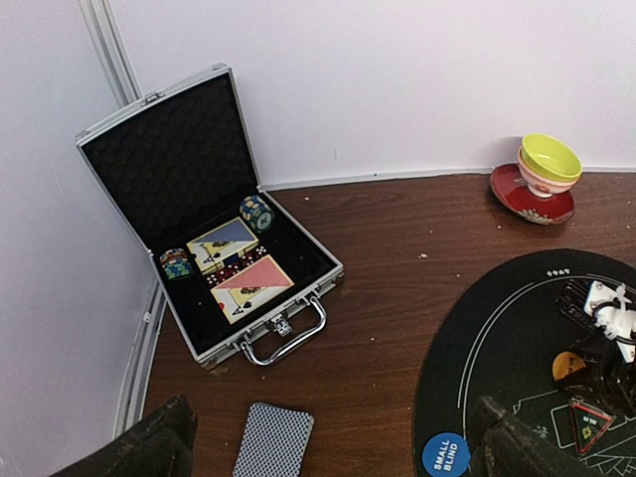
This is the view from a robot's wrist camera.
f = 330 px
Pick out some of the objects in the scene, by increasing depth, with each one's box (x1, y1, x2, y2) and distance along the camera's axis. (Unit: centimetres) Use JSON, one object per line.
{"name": "blue round small blind button", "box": [422, 432, 470, 477], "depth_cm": 26.8}
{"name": "gray mesh card deck", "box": [233, 402, 314, 477], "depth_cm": 28.7}
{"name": "black poker mat", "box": [413, 249, 636, 476], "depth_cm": 34.2}
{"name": "silver aluminum case", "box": [76, 64, 344, 371], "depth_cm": 35.7}
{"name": "playing card", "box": [211, 255, 294, 323], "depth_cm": 40.1}
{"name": "poker chip stack", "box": [160, 248, 194, 280], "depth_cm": 43.1}
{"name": "playing card", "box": [187, 218, 257, 272], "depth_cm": 44.9}
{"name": "pink bowl", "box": [518, 149, 578, 198], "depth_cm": 45.0}
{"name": "yellow green bowl", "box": [521, 134, 582, 182], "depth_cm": 48.1}
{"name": "poker chip stack", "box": [239, 195, 274, 234], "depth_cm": 48.2}
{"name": "red plate", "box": [490, 164, 574, 225], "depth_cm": 51.1}

